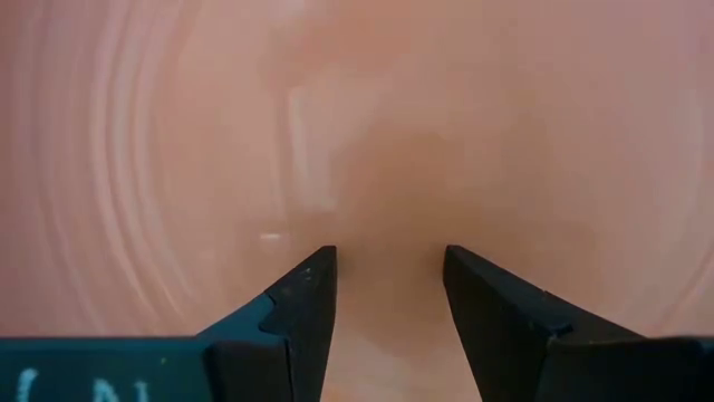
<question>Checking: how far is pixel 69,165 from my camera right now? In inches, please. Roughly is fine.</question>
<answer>4 in.</answer>
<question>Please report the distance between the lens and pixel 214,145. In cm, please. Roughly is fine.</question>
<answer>11 cm.</answer>
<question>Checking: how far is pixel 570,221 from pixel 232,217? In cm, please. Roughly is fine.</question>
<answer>10 cm.</answer>
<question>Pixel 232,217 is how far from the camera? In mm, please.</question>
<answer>109 mm.</answer>
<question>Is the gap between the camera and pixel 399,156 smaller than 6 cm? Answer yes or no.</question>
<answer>No.</answer>
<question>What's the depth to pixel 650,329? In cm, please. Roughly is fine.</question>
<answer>10 cm.</answer>
